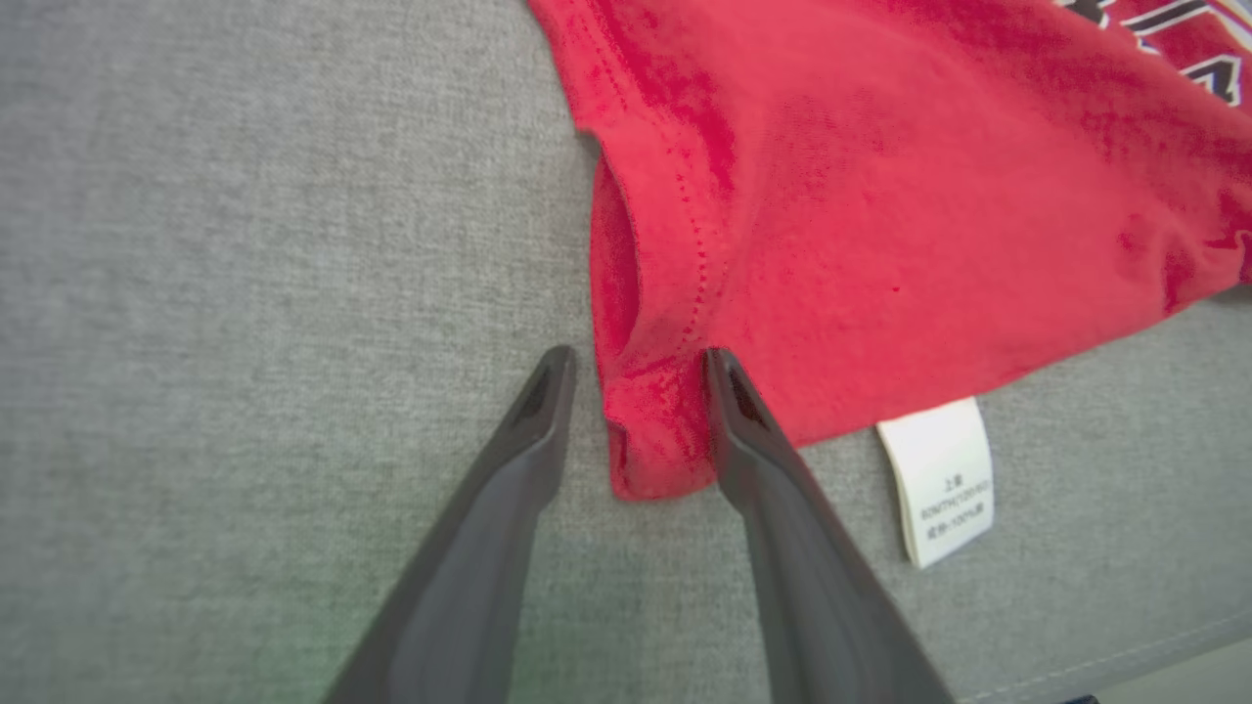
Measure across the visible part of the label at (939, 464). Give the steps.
Actual span ~ 3.3 cm
Opposite edges: (926, 411), (960, 548)
Span in pixels = sqrt((960 - 926)**2 + (548 - 411)**2) = 141 px
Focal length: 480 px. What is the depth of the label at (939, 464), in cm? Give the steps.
Depth = focal length * actual span / span in pixels = 480 * 3.3 / 141 = 11.2 cm
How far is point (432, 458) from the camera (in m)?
0.086
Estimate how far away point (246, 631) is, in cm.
7.4
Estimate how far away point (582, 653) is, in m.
0.088
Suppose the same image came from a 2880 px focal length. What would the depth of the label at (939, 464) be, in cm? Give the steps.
Depth = focal length * actual span / span in pixels = 2880 * 3.3 / 141 = 67.4 cm
